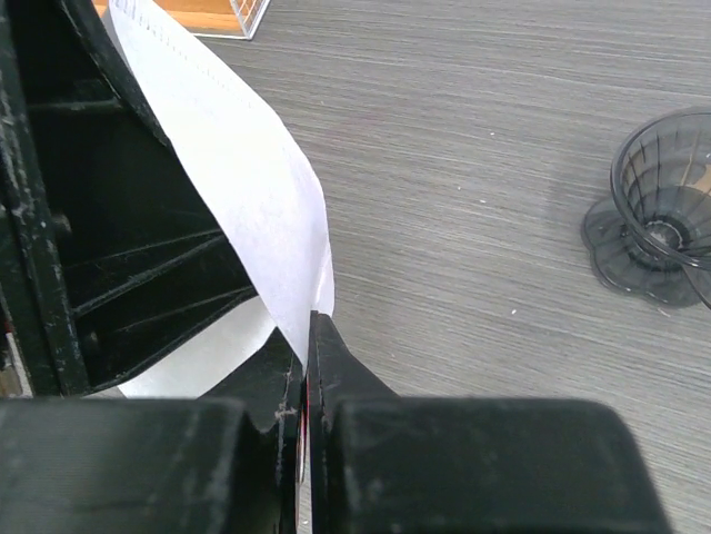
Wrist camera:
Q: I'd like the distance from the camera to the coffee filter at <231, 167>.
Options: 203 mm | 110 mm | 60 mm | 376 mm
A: 110 mm
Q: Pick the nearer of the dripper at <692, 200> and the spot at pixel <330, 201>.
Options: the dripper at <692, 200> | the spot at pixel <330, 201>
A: the dripper at <692, 200>
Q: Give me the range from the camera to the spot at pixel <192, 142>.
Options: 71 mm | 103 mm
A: 103 mm
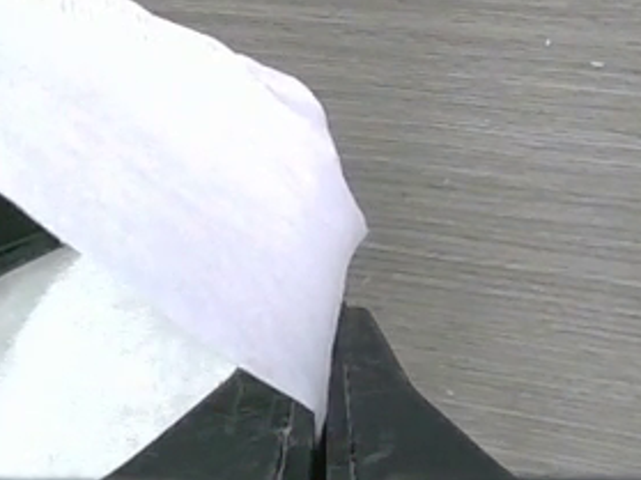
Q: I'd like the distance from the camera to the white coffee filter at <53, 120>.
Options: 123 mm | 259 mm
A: 123 mm
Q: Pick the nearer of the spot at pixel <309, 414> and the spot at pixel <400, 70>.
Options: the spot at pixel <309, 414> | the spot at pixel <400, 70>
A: the spot at pixel <309, 414>
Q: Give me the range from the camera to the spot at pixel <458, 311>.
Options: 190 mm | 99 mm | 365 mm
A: 365 mm
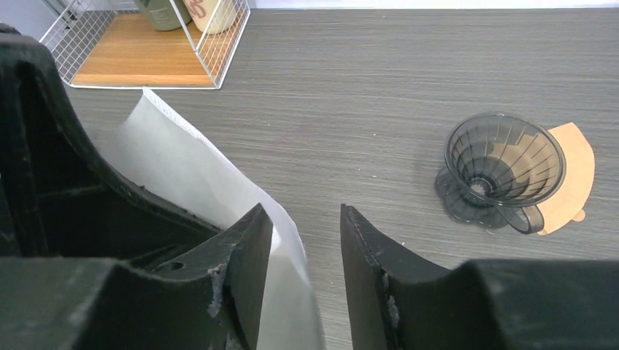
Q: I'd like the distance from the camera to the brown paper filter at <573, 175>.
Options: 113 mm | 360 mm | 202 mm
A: 360 mm
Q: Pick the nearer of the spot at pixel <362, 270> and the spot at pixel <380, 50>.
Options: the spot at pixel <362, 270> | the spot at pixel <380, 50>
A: the spot at pixel <362, 270>
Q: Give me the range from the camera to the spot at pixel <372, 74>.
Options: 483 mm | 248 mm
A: 483 mm
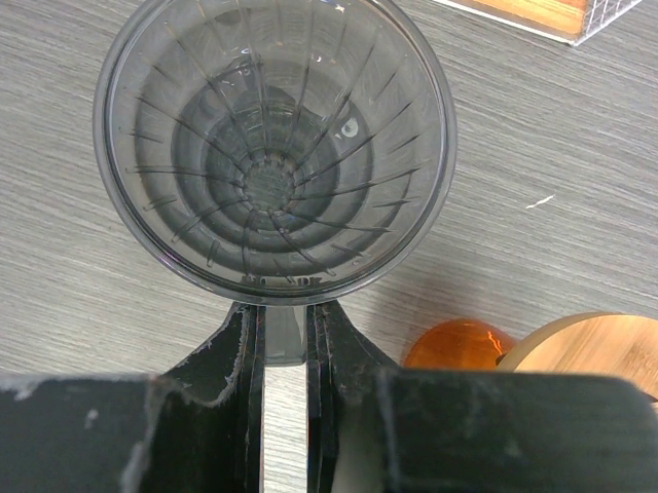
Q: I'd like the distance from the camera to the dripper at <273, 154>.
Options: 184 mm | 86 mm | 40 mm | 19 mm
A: 184 mm
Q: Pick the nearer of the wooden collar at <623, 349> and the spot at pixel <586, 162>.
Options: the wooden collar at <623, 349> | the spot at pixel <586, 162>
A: the wooden collar at <623, 349>
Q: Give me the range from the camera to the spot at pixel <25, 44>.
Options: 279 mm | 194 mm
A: 279 mm
